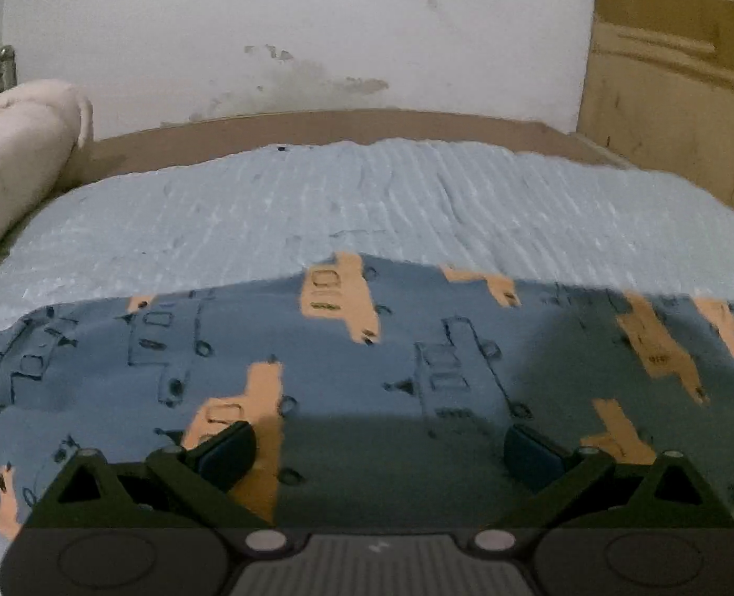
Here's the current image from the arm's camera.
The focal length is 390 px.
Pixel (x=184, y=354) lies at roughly 18.8 centimetres from the camera.
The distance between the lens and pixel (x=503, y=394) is 16.8 centimetres.
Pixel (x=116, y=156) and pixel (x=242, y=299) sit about 101.7 centimetres from each other.
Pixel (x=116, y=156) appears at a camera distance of 89.5 centimetres.
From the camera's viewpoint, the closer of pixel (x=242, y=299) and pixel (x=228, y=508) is pixel (x=228, y=508).
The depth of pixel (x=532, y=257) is 29.8 centimetres.
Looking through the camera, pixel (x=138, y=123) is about 118.2 centimetres away.
